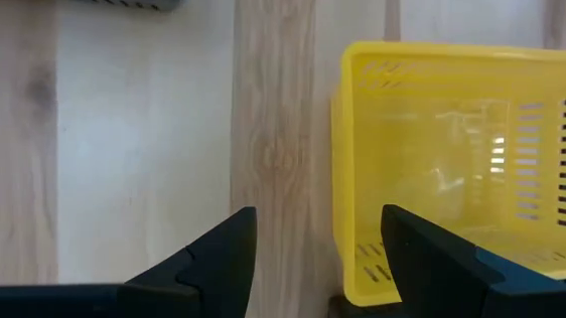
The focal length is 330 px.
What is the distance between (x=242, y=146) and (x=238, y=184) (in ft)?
0.073

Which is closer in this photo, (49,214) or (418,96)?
(49,214)

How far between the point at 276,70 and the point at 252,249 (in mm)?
123

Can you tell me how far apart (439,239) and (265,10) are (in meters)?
0.158

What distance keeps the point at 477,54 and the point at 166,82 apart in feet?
0.513

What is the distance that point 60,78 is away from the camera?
0.168 meters

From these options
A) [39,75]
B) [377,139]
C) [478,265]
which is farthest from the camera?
[377,139]

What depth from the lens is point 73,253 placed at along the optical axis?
6.79 inches

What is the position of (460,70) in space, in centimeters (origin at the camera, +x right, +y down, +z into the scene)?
(9.4, -4.6, 16.9)

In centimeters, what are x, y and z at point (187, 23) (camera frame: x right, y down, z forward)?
(-5.2, -7.4, 17.9)

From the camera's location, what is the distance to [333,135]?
187 millimetres

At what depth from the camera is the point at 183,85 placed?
18.0cm

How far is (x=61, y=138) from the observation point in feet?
0.555

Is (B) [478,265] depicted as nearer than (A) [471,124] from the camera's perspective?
Yes

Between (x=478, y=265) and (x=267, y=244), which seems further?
(x=267, y=244)

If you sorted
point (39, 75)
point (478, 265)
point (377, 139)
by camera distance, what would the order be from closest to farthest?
point (478, 265) < point (39, 75) < point (377, 139)

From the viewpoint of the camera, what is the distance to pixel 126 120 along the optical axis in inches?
6.89

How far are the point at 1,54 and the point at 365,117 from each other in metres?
0.194

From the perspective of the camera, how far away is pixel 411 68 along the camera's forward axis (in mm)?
162

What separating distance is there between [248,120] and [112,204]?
0.087m

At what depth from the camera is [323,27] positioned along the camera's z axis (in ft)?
0.637

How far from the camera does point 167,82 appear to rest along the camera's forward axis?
0.585 ft

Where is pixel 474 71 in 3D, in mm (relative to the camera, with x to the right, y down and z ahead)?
(103, -47, 172)
